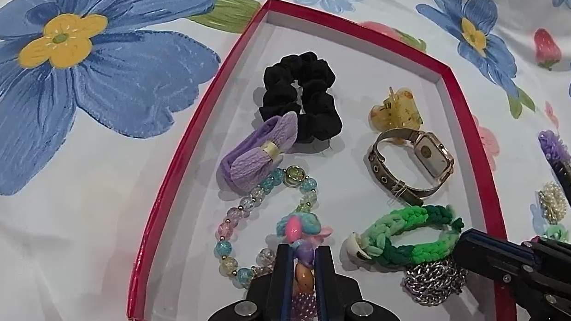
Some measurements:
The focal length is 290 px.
Let me know the length of the purple hair clip @ (256, 156). Answer in millimeters. Spell it out. -> fifty-two millimetres
Which sits further from the lens, the black scrunchie or the purple hair clip @ (256, 156)? -> the black scrunchie
